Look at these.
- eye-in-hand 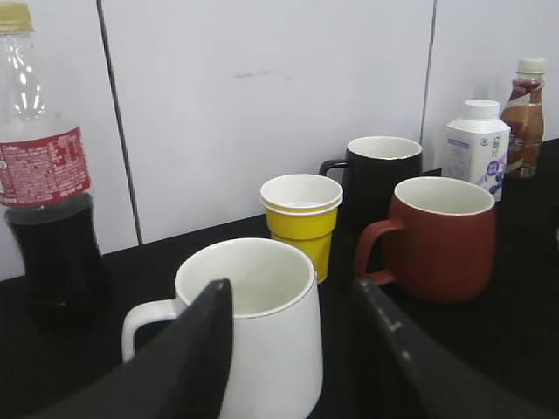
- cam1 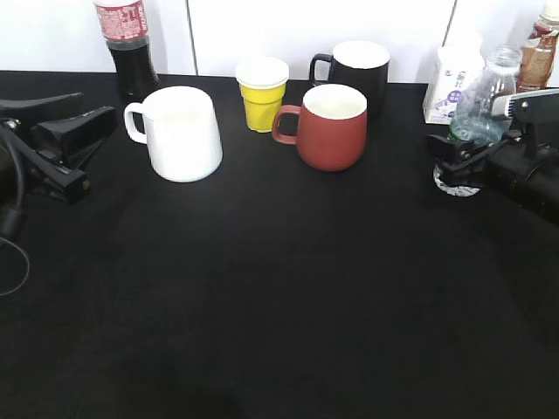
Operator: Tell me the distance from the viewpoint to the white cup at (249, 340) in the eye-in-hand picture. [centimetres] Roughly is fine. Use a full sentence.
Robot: The camera is separated from the white cup at (249, 340) in the eye-in-hand picture by 22 cm.
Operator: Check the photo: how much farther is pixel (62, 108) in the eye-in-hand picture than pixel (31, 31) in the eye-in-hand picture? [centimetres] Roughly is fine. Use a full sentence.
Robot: Depth-wise, pixel (62, 108) in the eye-in-hand picture exceeds pixel (31, 31) in the eye-in-hand picture by 9 cm.
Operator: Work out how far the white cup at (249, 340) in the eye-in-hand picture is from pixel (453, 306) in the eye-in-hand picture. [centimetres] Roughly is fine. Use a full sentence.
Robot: As the crow flies, the white cup at (249, 340) in the eye-in-hand picture to pixel (453, 306) in the eye-in-hand picture is 21 cm.
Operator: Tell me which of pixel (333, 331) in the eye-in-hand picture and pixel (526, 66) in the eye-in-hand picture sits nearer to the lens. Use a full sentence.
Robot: Pixel (333, 331) in the eye-in-hand picture and pixel (526, 66) in the eye-in-hand picture differ in depth, and the closer of them is pixel (333, 331) in the eye-in-hand picture.
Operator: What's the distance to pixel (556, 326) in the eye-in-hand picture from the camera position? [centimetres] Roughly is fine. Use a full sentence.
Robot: Pixel (556, 326) in the eye-in-hand picture has a depth from the camera of 33 cm.
